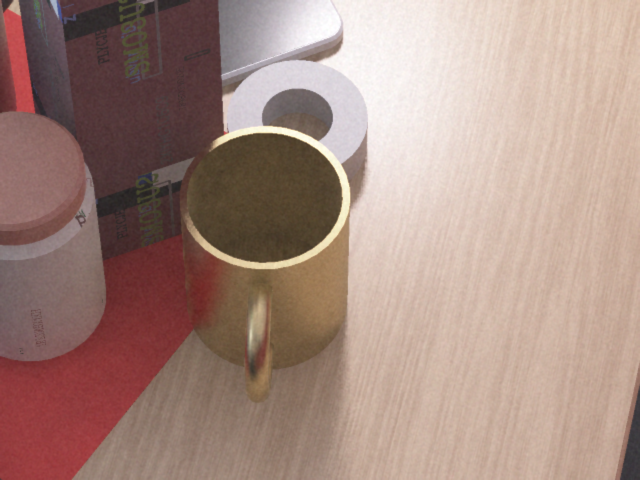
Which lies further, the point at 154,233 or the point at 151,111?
the point at 154,233

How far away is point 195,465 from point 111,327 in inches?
3.03

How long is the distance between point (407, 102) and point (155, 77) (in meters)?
0.180

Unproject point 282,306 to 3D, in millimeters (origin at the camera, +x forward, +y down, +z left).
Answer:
(1127, 28, 16)

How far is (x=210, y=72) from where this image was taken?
1.113 meters

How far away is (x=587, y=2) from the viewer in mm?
1277

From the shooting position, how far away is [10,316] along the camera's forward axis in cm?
113.4

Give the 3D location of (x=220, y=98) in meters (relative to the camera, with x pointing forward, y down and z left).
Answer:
(1.132, -0.059, 0.041)

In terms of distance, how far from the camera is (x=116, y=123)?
1.117 m

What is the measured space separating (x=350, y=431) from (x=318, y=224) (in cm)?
9.2

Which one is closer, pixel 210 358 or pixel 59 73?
pixel 59 73

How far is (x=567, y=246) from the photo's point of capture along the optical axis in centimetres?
120.5

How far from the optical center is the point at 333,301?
3.775ft

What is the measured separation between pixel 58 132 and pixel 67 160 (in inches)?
0.57

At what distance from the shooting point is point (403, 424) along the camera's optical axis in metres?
1.157

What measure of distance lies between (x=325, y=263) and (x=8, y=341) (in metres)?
0.143

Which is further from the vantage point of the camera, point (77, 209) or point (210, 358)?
point (210, 358)

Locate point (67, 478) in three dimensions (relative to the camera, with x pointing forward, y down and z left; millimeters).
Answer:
(1142, 100, 106)

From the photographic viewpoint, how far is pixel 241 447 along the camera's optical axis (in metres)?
1.151

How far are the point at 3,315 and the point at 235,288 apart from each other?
10.0 centimetres

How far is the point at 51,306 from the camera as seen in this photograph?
1.131 metres
